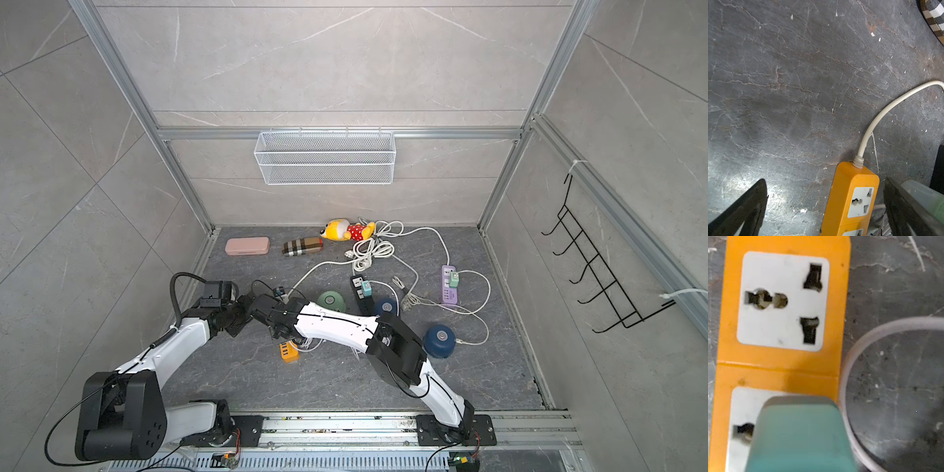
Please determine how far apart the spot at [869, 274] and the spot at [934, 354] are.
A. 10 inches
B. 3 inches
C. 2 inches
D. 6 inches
C
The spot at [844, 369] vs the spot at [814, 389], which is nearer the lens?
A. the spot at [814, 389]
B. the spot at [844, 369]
A
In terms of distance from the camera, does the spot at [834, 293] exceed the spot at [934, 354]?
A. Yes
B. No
B
